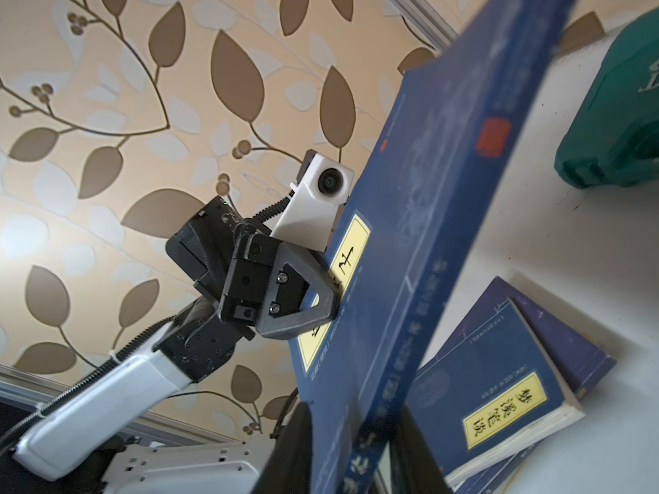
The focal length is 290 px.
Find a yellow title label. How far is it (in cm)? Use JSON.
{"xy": [525, 396], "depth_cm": 25.6}
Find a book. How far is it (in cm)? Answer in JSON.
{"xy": [490, 396], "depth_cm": 28.6}
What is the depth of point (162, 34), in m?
0.53
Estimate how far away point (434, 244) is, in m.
0.07
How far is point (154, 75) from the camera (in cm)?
53.8
